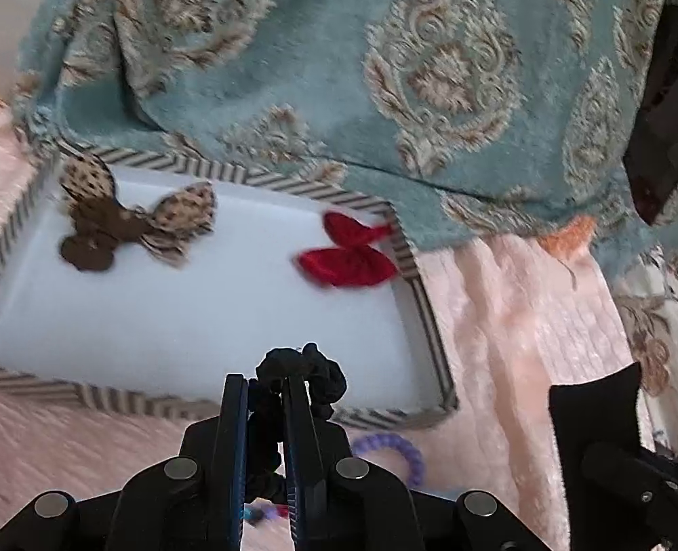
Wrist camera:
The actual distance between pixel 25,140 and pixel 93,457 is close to 12.2 inches.
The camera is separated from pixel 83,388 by 7.2 inches.
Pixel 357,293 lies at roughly 14.3 inches from the camera.
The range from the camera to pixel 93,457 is 7.6 inches.
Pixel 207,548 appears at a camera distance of 2.4 inches.
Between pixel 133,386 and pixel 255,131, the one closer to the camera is pixel 133,386.
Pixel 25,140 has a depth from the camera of 12.0 inches.
